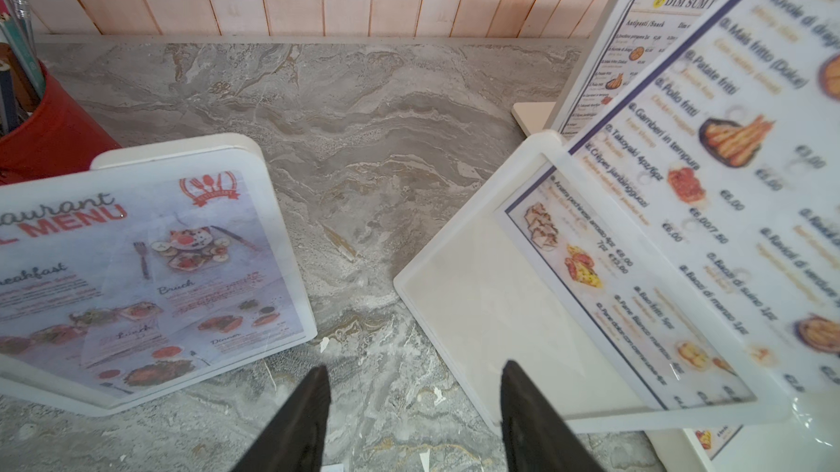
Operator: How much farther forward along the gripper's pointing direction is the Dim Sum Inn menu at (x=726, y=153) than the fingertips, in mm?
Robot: About 66 millimeters.
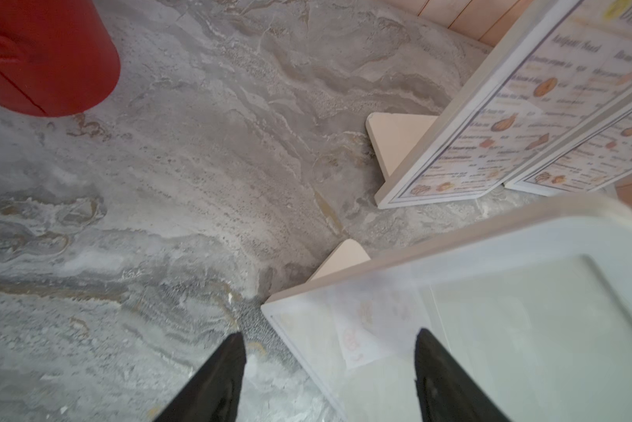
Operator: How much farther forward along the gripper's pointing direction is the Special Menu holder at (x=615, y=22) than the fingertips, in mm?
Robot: About 107 millimeters.
